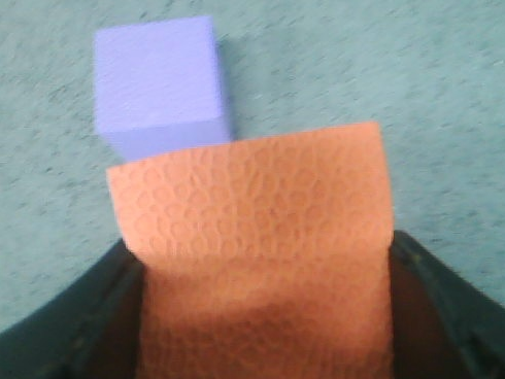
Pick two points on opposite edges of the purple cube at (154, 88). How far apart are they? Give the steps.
Real span ≈ 6.3 cm
Edges: (95, 98), (220, 78)
Span in the image = sqrt((220 - 95)^2 + (98 - 78)^2) = 127 px
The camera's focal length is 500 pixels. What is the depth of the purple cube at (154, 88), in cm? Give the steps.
Distance from the camera = focal length * real span / span in the image = 500 * 6.3 / 127 = 24.8 cm
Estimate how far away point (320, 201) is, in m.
0.104
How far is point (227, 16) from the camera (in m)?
0.336
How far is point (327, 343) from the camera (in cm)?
10.1
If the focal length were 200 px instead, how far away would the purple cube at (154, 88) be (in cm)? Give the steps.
Distance from the camera = focal length * real span / span in the image = 200 * 6.3 / 127 = 9.9 cm
